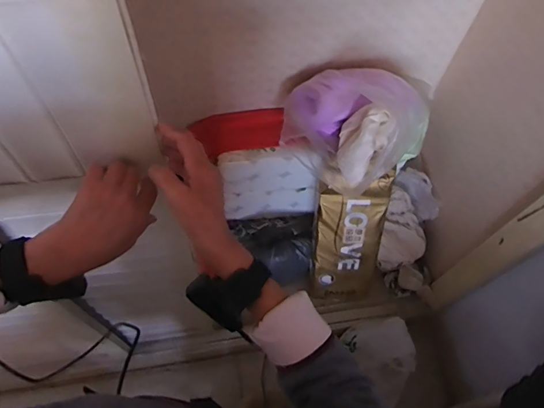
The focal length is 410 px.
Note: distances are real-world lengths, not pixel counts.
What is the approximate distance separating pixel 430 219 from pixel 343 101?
61.7 centimetres

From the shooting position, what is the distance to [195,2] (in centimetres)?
90.6

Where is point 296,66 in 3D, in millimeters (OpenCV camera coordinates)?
(68, -380, 1144)

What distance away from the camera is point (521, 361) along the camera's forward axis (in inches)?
45.16

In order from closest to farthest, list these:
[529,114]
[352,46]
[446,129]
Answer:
[529,114], [352,46], [446,129]

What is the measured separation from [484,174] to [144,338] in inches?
45.44

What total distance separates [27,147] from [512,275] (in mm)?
1222

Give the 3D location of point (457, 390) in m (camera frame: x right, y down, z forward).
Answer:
(0.614, 0.618, 1.371)

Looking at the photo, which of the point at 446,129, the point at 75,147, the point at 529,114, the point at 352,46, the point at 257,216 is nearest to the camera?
the point at 75,147

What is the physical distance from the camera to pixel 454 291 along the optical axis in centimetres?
136.7

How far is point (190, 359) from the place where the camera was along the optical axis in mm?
1419

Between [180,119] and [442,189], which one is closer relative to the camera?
[180,119]

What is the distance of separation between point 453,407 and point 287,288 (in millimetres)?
673

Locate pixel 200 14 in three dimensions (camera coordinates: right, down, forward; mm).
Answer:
(-163, -429, 937)

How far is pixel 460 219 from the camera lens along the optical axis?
1284 millimetres

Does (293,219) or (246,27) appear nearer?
(246,27)

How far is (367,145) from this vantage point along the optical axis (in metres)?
0.969

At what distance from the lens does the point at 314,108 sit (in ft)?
3.500

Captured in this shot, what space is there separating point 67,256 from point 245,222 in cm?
102.4

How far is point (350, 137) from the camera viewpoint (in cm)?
103.1

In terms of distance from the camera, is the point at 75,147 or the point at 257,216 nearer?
the point at 75,147

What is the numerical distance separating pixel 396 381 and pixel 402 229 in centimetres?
52.7

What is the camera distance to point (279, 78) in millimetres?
1173
